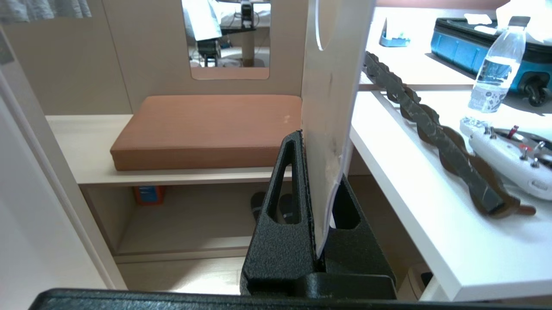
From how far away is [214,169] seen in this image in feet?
3.020

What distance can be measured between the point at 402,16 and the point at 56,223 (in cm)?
134.5

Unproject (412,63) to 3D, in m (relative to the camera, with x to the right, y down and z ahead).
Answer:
(0.471, -0.335, 0.956)

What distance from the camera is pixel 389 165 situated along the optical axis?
482mm

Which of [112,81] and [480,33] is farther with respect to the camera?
[112,81]

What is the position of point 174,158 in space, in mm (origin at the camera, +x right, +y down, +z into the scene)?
(-333, -1, 885)

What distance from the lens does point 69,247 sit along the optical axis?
0.680 metres

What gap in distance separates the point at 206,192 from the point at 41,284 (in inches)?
26.23

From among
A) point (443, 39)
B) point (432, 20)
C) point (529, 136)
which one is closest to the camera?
point (529, 136)

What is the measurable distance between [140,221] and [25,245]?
1.635 feet

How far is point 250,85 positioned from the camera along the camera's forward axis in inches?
47.81

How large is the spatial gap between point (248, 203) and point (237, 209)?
2.26 inches

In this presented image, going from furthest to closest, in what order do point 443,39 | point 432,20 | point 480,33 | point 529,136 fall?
1. point 432,20
2. point 443,39
3. point 480,33
4. point 529,136

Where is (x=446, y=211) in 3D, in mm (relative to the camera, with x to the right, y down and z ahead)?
(240, 76, 390)

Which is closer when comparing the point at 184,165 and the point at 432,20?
the point at 184,165

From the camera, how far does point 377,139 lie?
55.0 cm

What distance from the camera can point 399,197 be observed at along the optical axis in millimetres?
422

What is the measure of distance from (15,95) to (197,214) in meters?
0.825

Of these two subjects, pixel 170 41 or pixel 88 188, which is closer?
pixel 88 188

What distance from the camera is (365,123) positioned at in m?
0.609

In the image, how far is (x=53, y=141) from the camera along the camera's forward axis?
0.555 meters

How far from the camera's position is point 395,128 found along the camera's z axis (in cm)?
58.6

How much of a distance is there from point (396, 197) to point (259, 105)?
808 millimetres
